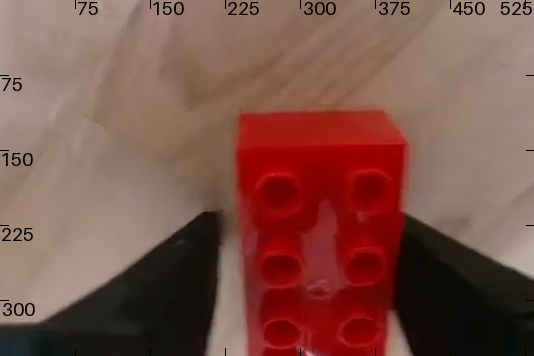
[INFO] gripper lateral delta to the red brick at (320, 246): 0.2 cm right
